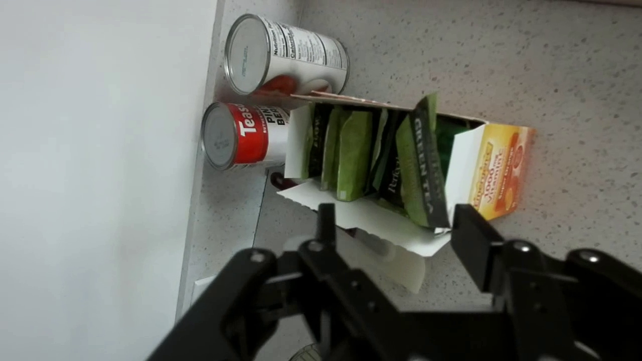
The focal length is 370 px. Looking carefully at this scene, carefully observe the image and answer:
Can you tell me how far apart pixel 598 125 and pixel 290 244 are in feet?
1.166

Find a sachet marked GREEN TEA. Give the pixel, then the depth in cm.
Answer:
(429, 170), 20.3 cm

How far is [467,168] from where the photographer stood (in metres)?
0.203

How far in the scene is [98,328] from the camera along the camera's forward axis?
0.457 metres

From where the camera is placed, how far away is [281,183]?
49.1cm

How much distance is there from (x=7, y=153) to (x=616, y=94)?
482mm

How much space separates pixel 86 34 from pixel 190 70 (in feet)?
0.331

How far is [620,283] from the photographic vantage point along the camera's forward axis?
0.339 feet

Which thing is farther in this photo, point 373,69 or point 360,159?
point 373,69

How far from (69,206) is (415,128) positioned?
1.183 ft

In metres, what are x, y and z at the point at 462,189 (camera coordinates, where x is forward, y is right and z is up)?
(0.205, 0.077, -0.004)

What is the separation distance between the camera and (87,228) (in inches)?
15.73

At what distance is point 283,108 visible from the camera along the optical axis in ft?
1.432

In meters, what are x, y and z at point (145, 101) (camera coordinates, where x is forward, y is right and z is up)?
(0.388, -0.187, 0.085)

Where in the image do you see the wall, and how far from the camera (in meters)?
(100, 176), 0.387 meters

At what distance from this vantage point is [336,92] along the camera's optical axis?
403 millimetres

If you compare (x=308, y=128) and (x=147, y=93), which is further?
(x=147, y=93)

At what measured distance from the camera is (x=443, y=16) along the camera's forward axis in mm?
323

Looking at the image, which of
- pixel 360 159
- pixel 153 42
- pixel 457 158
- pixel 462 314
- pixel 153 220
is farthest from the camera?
pixel 153 220

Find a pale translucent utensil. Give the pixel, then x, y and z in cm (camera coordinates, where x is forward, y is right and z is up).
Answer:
(396, 266), at (37.1, 7.3, -8.5)
